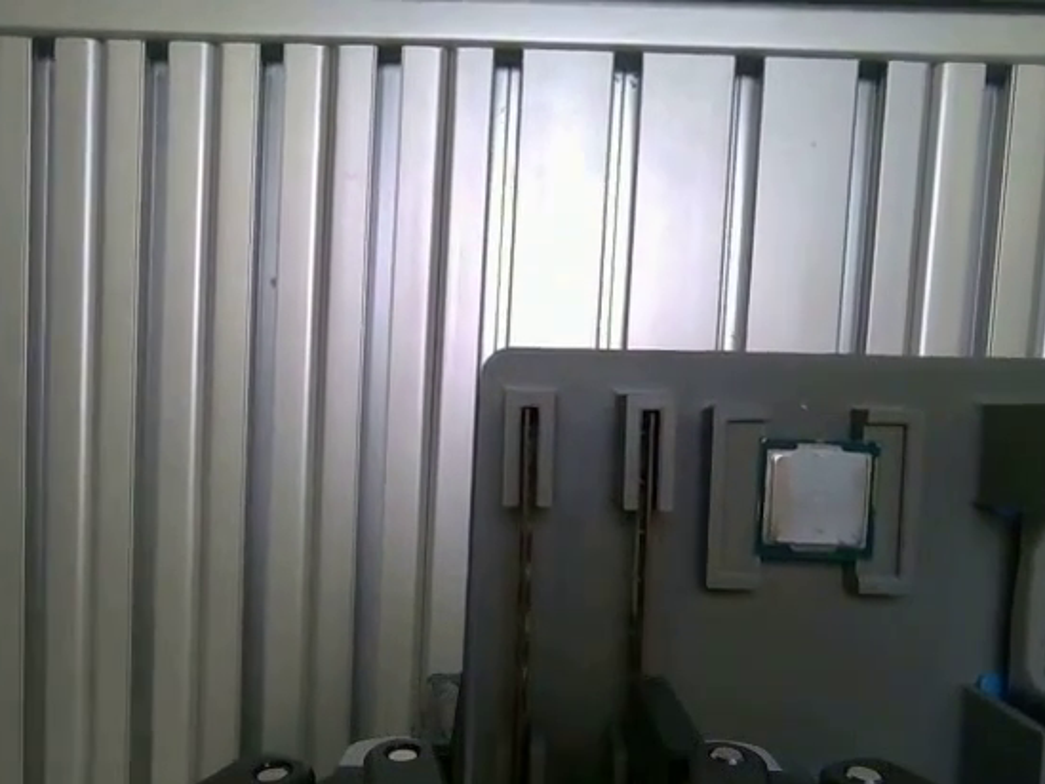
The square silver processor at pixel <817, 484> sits 23.0 cm from the camera.
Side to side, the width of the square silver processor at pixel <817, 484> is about 3.2 cm.
